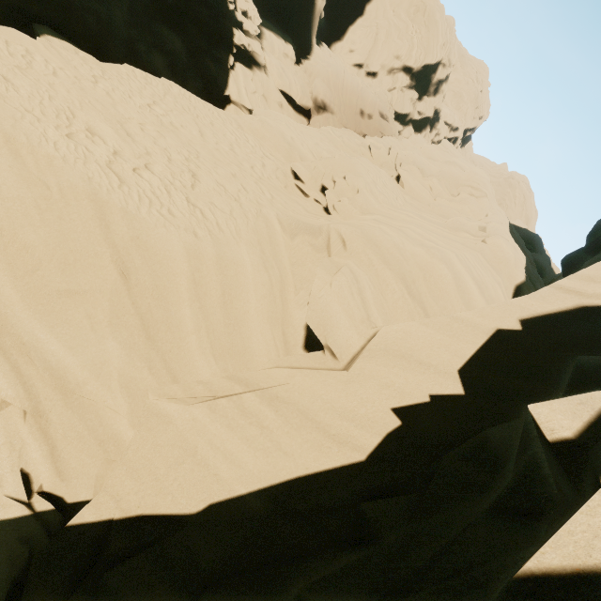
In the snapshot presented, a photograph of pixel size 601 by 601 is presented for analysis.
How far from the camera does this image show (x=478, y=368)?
4.73 metres

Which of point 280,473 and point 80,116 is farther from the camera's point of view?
point 80,116

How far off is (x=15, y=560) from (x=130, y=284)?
13.9 feet

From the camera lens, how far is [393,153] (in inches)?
693

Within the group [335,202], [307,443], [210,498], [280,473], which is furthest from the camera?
[335,202]

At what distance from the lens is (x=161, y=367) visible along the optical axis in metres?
6.04

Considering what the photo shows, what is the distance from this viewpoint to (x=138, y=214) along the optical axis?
596 cm

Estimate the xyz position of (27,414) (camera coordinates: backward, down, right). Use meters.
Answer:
(-4.91, 1.86, -4.45)

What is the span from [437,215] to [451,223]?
260cm

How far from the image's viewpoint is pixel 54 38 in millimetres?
10352

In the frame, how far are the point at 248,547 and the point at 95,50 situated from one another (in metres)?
18.8

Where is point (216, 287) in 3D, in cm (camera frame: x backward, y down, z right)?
(-690, -29, -193)

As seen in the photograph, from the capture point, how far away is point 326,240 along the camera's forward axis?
8289 mm

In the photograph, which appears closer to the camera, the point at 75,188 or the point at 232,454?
the point at 232,454

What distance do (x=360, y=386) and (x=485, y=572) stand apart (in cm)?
304

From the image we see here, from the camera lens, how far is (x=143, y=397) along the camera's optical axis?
566 centimetres

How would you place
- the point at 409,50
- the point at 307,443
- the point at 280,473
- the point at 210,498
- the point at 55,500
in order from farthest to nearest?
the point at 409,50, the point at 55,500, the point at 307,443, the point at 280,473, the point at 210,498

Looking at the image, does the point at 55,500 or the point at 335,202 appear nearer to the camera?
the point at 55,500

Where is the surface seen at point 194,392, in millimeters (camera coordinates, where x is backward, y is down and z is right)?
(-4805, 1479, -1689)

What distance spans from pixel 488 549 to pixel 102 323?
615 cm

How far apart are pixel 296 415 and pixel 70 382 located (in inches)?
150

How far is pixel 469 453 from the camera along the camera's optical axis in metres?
3.63

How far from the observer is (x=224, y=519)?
3.51 m
